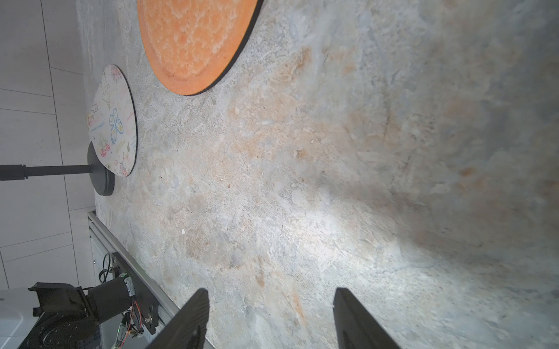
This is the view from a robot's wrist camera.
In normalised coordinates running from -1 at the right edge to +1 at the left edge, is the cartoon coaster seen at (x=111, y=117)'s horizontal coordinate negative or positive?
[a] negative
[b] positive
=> b
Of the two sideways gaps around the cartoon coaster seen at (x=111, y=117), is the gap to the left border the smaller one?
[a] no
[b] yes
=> b
